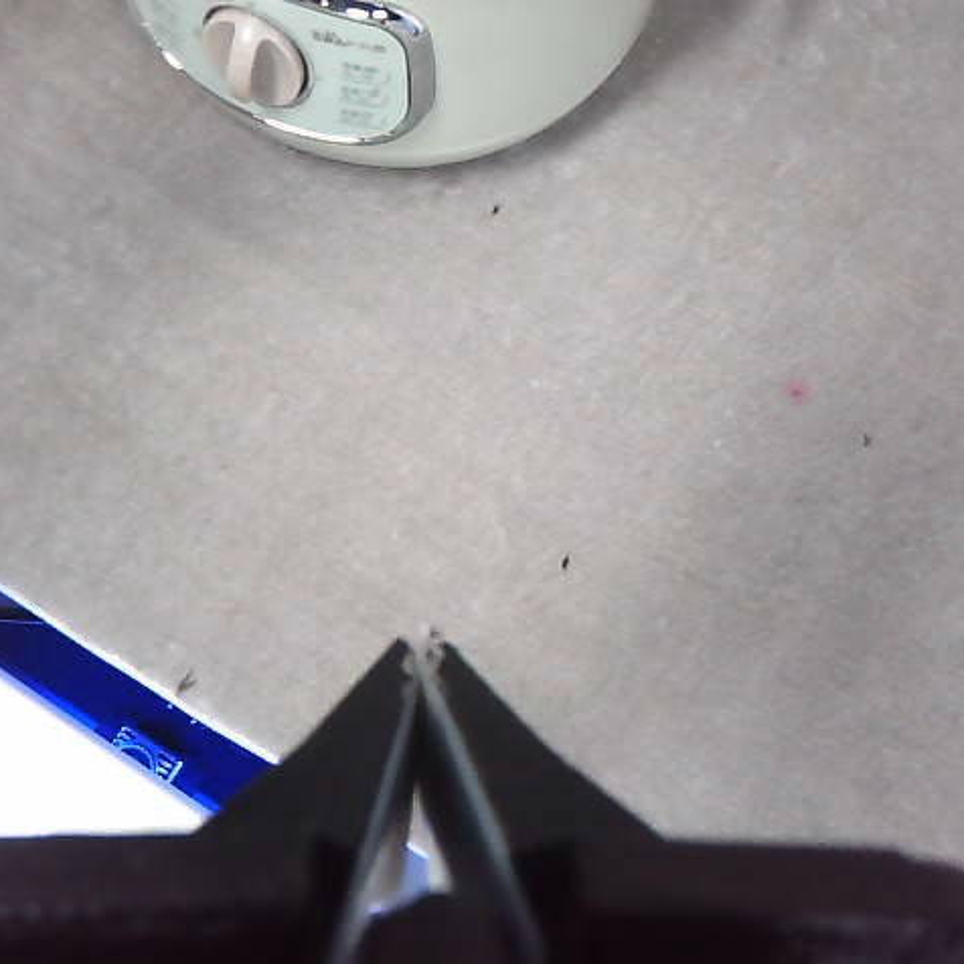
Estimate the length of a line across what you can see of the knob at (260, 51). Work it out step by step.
Physical span ≈ 2.7 cm
Edge pixels: (223, 75), (287, 35)
Span in the image = √((287 − 223)² + (75 − 35)²) = 75 px
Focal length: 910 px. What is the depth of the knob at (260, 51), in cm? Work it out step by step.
Distance = focal length × physical span / span in the image = 910 × 2.7 / 75 = 32.8 cm
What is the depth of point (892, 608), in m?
0.40
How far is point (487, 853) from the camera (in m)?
0.08
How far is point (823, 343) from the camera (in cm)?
42.2
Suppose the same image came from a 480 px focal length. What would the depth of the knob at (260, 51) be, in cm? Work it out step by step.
Distance = focal length × physical span / span in the image = 480 × 2.7 / 75 = 17.3 cm
